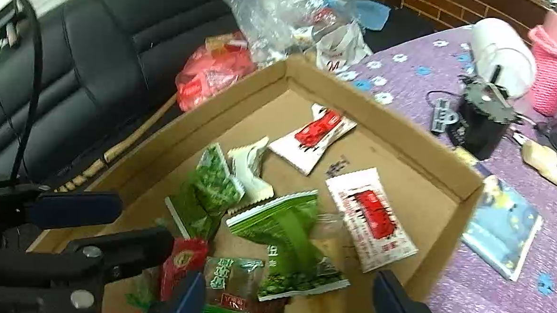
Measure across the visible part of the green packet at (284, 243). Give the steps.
Actual span ≈ 5.3 cm
Edge pixels: (270, 202), (302, 294)
Span in pixels = √((302 - 270)² + (294 - 202)²) = 97 px
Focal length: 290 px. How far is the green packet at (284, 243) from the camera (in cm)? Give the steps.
Depth = focal length × actual span / span in pixels = 290 × 5.3 / 97 = 15.8 cm
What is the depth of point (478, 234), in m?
0.186
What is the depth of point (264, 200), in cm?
19.8
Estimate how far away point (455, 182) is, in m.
0.189
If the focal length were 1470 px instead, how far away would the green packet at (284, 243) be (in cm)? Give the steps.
Depth = focal length × actual span / span in pixels = 1470 × 5.3 / 97 = 80.3 cm
